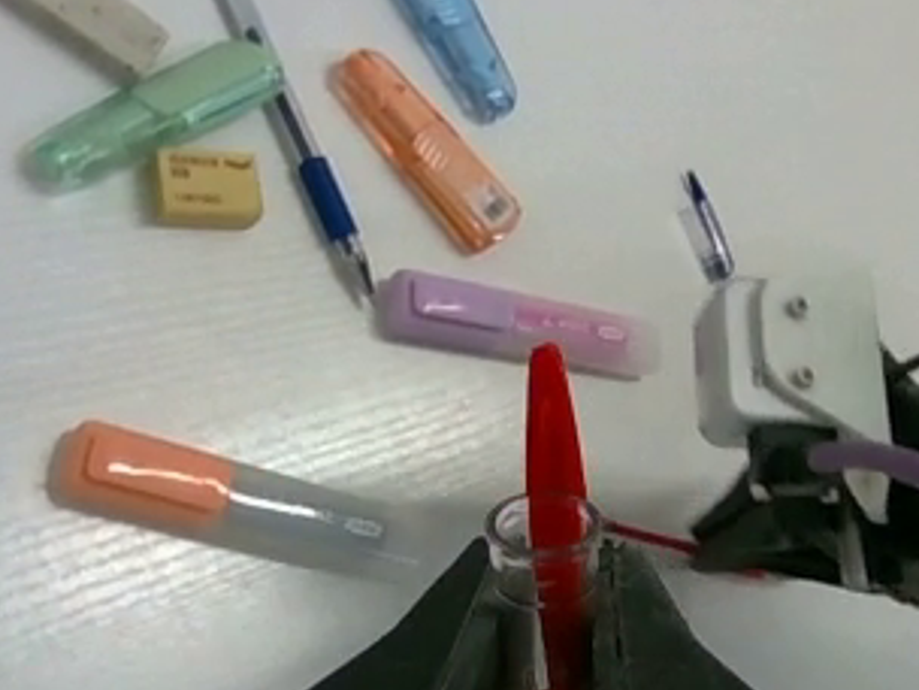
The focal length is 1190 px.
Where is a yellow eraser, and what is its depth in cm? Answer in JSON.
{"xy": [207, 189], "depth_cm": 37.5}
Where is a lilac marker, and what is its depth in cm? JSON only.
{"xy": [427, 310], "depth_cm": 41.0}
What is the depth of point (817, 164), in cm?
58.5
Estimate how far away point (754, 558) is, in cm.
41.4
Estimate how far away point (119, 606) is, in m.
0.340
